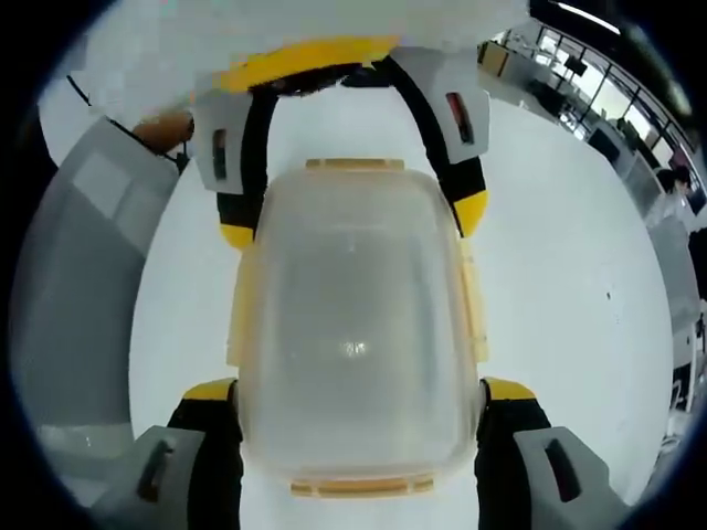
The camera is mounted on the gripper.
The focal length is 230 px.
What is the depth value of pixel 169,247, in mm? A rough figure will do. Close to 189 mm.
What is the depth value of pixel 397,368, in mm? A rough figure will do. Close to 117 mm.
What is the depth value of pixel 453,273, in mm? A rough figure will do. Close to 136 mm.
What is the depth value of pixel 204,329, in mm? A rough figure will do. Close to 161 mm.
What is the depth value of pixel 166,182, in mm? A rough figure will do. Close to 238 mm.
